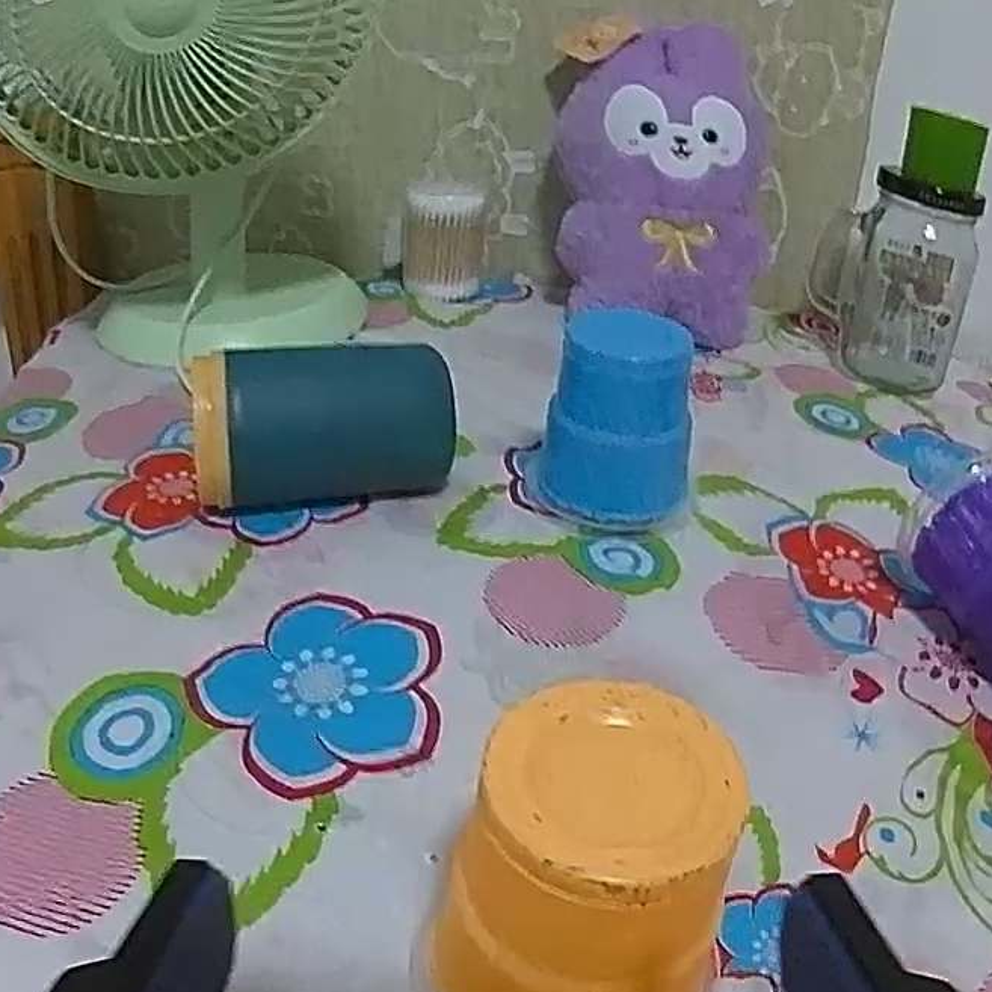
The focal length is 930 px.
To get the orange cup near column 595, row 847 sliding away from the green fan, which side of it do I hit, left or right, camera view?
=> left
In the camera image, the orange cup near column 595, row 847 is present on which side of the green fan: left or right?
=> right
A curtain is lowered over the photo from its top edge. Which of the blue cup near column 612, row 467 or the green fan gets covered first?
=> the green fan
